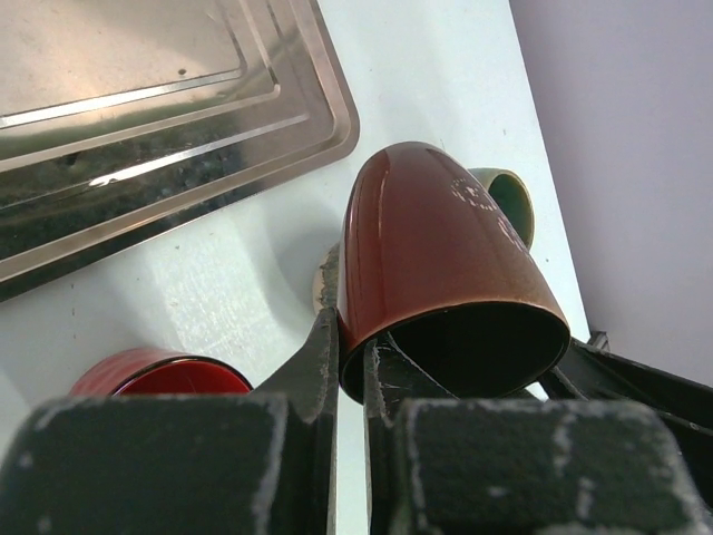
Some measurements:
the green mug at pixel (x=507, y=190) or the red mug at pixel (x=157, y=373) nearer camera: red mug
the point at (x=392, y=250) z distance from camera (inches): 4.8
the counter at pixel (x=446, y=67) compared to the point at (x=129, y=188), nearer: point at (x=129, y=188)
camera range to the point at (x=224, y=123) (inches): 12.5
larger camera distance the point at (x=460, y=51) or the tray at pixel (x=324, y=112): point at (x=460, y=51)
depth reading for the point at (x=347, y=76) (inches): 15.6
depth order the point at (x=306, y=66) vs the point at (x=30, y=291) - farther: point at (x=306, y=66)
